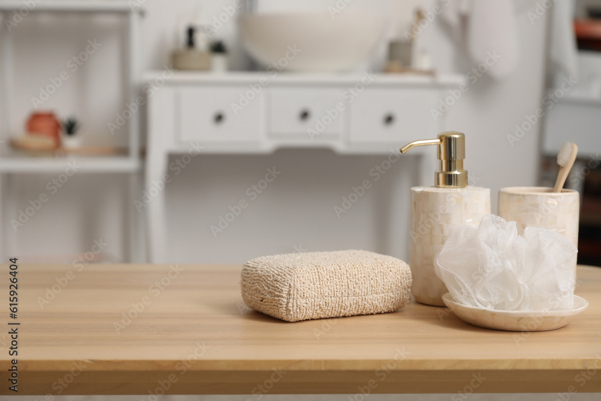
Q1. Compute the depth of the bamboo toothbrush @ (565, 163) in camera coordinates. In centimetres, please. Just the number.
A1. 93.4

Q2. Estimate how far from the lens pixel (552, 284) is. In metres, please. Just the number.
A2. 0.842

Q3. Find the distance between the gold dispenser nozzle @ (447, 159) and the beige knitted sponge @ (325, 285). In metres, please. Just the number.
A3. 0.187

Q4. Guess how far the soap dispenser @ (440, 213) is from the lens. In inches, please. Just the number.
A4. 36.5

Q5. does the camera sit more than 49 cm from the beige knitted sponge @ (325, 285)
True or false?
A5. True

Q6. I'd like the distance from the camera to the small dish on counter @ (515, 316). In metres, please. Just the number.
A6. 0.836

